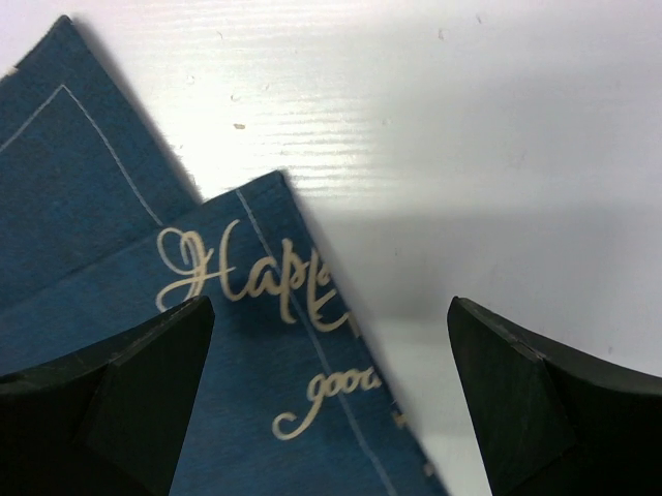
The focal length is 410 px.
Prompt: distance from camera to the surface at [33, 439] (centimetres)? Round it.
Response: 6 centimetres.

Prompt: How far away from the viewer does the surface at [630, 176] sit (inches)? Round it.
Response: 5 inches.

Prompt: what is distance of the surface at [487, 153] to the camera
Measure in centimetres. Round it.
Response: 14 centimetres.

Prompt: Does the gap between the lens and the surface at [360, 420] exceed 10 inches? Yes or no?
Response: No.

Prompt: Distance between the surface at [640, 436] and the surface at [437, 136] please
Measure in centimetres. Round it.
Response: 11 centimetres.

